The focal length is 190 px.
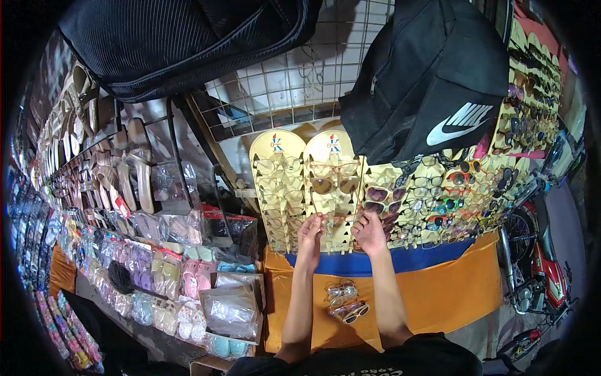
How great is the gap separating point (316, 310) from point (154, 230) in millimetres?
750

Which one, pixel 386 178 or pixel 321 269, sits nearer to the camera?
pixel 386 178

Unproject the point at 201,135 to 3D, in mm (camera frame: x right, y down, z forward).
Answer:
(-263, -137, 424)

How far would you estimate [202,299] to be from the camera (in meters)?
0.611

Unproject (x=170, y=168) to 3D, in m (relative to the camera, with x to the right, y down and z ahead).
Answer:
(-0.391, -0.060, 0.461)

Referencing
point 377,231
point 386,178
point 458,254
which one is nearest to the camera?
point 377,231

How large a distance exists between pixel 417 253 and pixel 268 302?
0.720m

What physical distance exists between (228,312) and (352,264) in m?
0.548

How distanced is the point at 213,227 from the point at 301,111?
1.835 feet

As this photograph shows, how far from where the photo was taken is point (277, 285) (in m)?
0.772

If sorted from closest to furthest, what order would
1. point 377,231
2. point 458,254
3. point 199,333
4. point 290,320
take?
point 290,320 < point 377,231 < point 199,333 < point 458,254

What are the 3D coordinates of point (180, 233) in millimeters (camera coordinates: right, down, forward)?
(-445, 157, 574)

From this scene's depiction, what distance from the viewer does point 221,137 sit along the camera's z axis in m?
0.462

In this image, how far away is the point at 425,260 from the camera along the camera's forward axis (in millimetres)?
767

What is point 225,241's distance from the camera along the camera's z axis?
1.954ft

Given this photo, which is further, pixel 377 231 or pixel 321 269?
pixel 321 269

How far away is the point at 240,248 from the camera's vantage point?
67.8cm

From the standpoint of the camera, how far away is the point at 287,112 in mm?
461

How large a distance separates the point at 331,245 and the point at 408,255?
1.316 feet

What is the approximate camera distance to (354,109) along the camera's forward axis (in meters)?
0.380

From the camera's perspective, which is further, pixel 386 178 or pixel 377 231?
pixel 386 178

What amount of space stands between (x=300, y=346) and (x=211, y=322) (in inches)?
17.93

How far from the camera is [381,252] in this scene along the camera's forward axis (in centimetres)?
45.5
